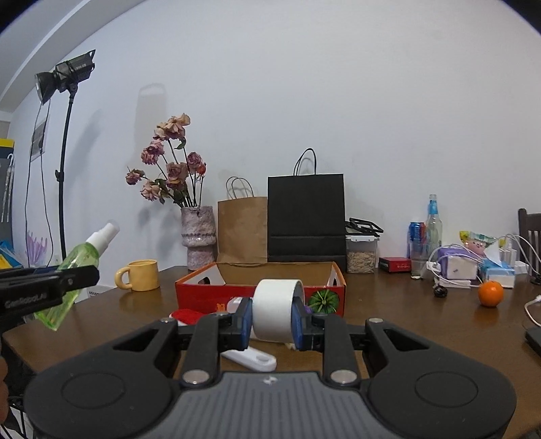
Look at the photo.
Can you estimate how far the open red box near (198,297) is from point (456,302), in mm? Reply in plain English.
distance from point (456,302) to the open red box near (198,297) is roughly 558 mm
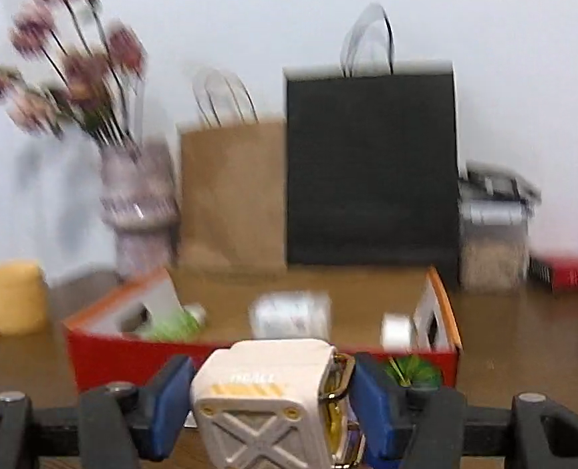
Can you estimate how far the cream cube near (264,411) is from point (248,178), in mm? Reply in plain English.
distance from point (248,178) to the cream cube near (264,411) is roughly 691 mm
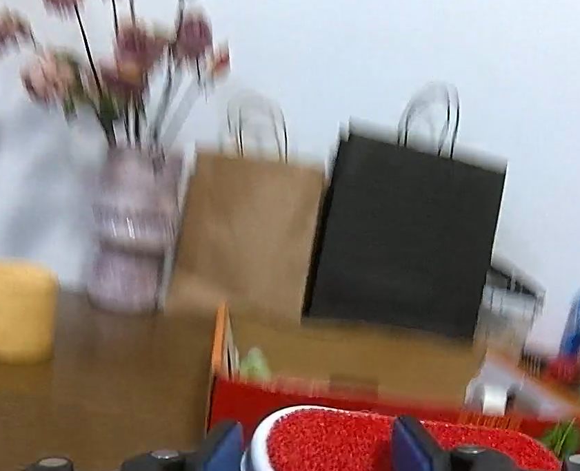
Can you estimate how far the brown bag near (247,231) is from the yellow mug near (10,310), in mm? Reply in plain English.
distance from the yellow mug near (10,310) to the brown bag near (247,231) is roughly 395 mm
